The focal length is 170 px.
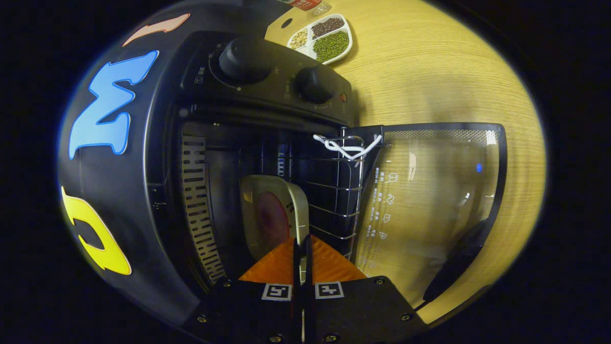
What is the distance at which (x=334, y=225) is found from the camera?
158 mm

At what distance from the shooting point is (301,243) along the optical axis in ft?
0.41

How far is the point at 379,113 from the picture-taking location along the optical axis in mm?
162

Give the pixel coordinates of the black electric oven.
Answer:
(140, 153)

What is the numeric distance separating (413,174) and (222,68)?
192 millimetres

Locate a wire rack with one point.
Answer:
(339, 188)

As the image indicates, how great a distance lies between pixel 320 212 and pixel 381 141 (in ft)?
0.34

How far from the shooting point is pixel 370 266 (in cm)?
18.2

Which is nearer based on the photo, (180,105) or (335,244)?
(180,105)

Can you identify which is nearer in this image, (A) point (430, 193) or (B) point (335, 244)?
(A) point (430, 193)

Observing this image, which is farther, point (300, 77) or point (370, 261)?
point (370, 261)

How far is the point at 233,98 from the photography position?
0.08 metres

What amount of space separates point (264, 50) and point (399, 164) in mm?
170

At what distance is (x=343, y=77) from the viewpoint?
15.1cm

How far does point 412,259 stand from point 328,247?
4.89 inches

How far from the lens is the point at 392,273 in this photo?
6.12 inches

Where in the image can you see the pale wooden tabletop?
(431,76)

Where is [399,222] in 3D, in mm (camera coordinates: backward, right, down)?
(-155, 108, 65)

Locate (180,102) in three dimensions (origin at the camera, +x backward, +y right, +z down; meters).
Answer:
(-0.069, -0.075, -0.048)

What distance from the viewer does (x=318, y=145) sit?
165mm
